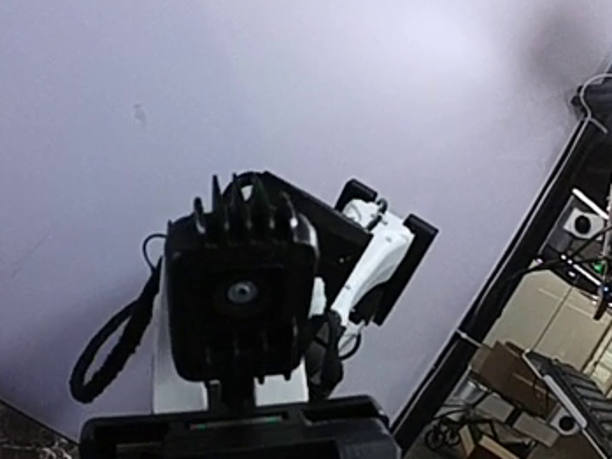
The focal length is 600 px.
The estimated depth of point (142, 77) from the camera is 696 mm.
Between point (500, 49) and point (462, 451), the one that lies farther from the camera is point (462, 451).
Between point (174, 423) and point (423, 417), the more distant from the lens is point (423, 417).
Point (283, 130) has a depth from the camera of 725 mm.
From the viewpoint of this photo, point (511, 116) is 757 mm away.
